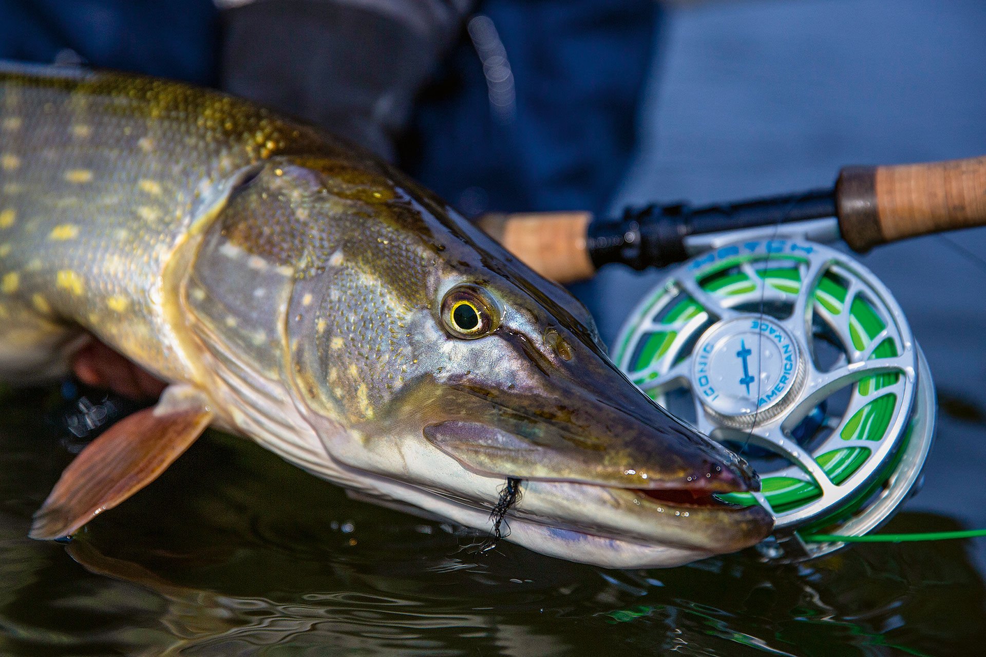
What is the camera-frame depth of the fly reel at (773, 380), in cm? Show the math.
Edge pixels: (698, 255), (895, 512)
Actual size parallel to the image plane ≈ 9.8 cm
Size in the image = sqrt((895 - 698)^2 + (512 - 255)^2) = 324 px
Focal length ≈ 2510 px
Distance = focal length * actual size / size in the image = 2510 * 9.8 / 324 = 75.9 cm
